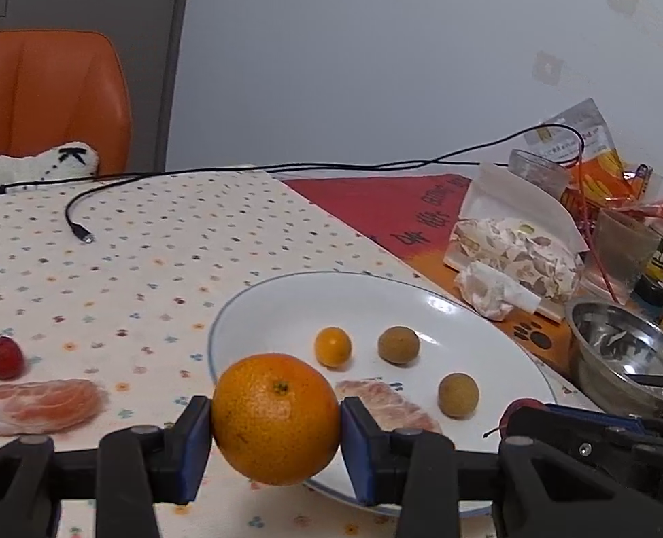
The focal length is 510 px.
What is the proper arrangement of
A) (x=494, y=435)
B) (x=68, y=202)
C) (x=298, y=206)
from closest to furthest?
1. (x=494, y=435)
2. (x=68, y=202)
3. (x=298, y=206)

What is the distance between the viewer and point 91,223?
1.429ft

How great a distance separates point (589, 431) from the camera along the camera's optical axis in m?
0.159

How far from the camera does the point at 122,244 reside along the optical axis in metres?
0.412

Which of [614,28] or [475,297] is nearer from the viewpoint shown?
[475,297]

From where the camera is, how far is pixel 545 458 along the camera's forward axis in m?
0.090

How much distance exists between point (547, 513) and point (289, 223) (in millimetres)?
479

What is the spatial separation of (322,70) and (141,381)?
1.100 meters

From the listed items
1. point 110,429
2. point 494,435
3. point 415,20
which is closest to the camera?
point 110,429

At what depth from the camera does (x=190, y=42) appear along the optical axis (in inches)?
64.14

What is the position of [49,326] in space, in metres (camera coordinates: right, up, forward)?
(-0.181, -0.036, 0.290)

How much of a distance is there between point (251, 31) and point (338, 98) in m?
0.435

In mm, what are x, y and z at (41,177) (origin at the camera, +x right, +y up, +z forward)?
(-461, 152, 708)

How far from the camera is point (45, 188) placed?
0.487 metres

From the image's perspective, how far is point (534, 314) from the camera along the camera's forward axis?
1.567 ft

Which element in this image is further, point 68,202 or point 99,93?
point 99,93

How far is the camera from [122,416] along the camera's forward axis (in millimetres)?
244

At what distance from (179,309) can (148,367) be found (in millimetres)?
68

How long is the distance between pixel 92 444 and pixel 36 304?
0.135 meters

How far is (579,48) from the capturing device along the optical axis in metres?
0.756

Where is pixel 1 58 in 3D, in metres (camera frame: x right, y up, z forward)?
(-0.591, 0.396, 0.722)

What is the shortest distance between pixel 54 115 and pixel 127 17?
968mm

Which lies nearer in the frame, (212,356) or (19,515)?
(19,515)
